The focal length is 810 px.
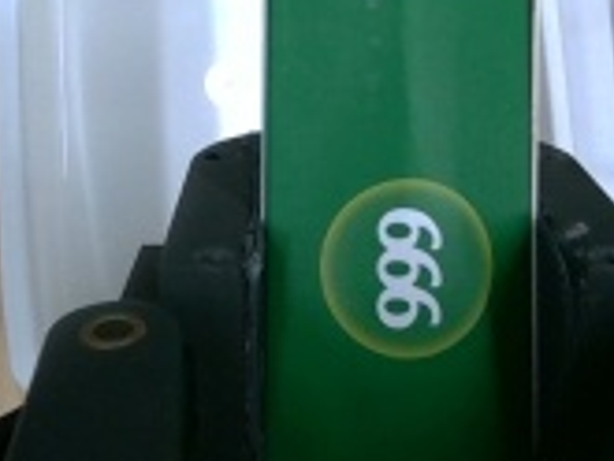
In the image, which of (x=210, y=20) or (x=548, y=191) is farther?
(x=210, y=20)

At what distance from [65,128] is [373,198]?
0.286 meters

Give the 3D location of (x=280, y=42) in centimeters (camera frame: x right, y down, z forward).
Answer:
(-0.3, -2.0, 8.4)

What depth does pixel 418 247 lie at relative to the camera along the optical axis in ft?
0.273

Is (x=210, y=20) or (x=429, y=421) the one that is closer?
(x=429, y=421)

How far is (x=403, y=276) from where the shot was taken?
83 mm

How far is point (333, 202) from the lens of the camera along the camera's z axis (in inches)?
3.30

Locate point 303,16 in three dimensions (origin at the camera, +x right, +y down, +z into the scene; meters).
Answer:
(0.000, -0.023, 0.084)

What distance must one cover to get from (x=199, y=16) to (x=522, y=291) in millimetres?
304

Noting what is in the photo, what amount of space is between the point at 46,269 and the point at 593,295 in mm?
299

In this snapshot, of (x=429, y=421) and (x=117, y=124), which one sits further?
(x=117, y=124)

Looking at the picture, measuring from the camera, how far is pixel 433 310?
8.4cm

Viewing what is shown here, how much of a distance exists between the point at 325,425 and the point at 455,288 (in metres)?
0.019

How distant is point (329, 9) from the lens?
3.27 inches

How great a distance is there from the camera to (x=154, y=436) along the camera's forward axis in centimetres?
6.1

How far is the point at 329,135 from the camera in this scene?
0.275ft

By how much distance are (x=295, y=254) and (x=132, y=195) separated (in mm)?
278

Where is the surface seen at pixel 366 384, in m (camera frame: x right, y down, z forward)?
(0.006, 0.016, 0.084)

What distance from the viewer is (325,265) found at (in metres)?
0.084

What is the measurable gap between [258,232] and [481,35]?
31 mm

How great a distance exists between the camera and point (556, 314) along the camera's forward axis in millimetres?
79
